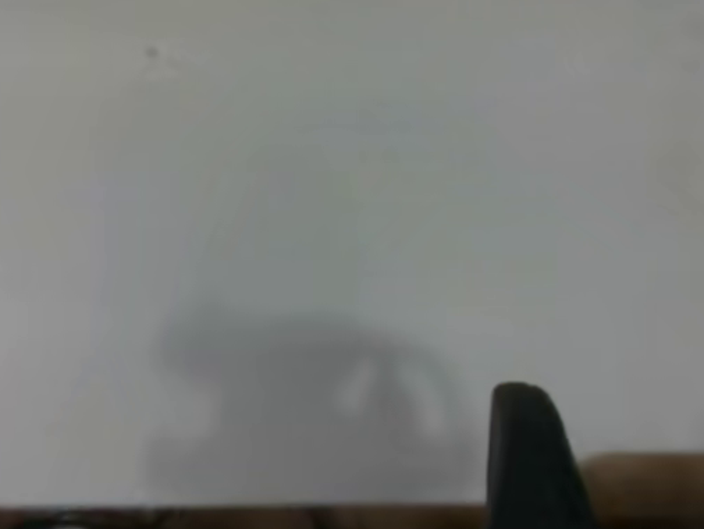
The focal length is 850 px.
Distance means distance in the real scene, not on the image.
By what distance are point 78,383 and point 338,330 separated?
0.139m

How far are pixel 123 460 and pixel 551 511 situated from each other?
0.394 m

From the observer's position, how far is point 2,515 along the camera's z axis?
0.457 m

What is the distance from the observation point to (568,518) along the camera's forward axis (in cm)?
8.9

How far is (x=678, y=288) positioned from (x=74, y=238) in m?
0.322

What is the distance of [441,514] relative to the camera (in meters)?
0.451

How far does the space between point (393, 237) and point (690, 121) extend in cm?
17.3

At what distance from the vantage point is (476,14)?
46.7cm

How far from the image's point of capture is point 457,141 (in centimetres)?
46.1

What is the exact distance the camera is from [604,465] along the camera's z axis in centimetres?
44.9

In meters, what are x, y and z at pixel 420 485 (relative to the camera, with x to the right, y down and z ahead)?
(0.036, 0.115, 0.445)

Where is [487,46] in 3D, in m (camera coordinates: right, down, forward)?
(0.074, -0.120, 0.465)

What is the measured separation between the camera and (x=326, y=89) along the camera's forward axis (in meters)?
0.465

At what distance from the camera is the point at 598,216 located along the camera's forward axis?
0.456m

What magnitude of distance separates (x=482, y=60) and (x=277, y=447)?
0.773ft

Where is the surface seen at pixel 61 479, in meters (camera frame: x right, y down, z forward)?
(-0.150, 0.111, 0.450)

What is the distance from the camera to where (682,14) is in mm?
465

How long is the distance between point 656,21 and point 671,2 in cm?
1.4
